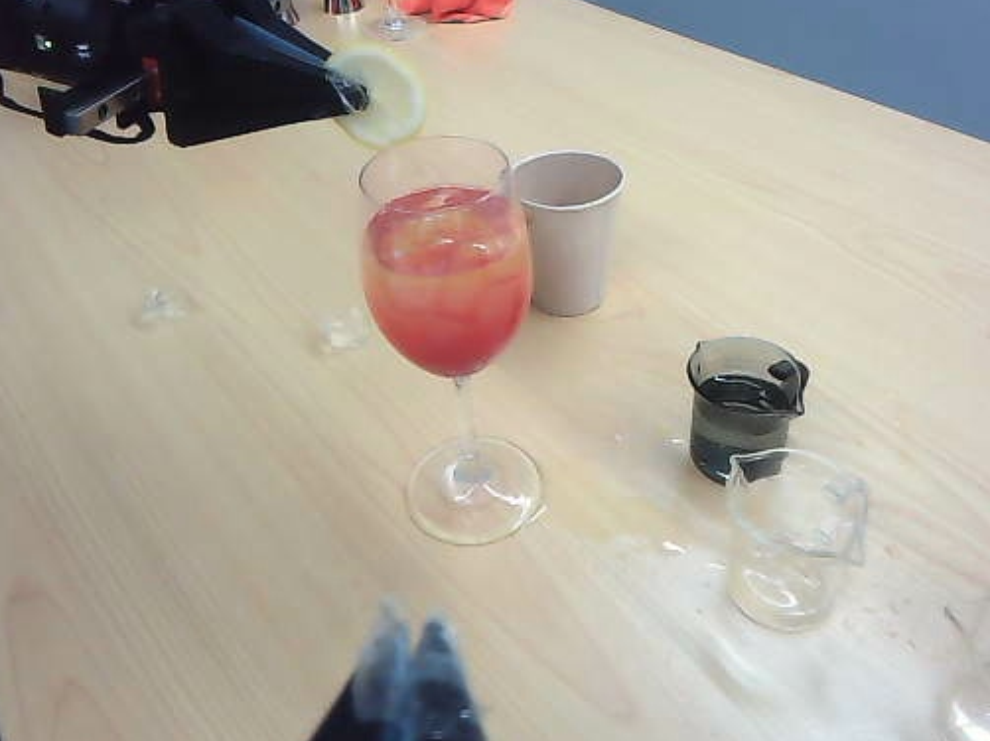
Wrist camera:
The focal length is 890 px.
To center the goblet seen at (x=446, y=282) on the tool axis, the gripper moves 2 centimetres left and 11 centimetres down.
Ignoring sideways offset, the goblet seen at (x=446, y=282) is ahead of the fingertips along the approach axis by 25 centimetres.
